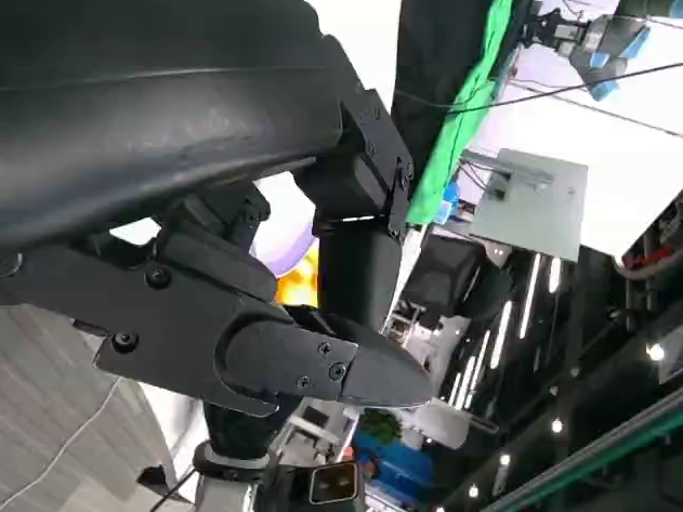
depth reading for the spot at pixel <652, 183>: 2.03 m.
closer to viewer the spot at pixel <581, 175> vs the spot at pixel <508, 314>: The spot at pixel <581, 175>.
the spot at pixel <431, 483>–the spot at pixel <508, 314> distance: 2.24 m.
distance camera to the spot at pixel <411, 424>: 5.01 m.
camera depth of the spot at pixel <539, 110>: 2.03 m.
estimated depth of the spot at pixel <606, 148>: 2.01 m.
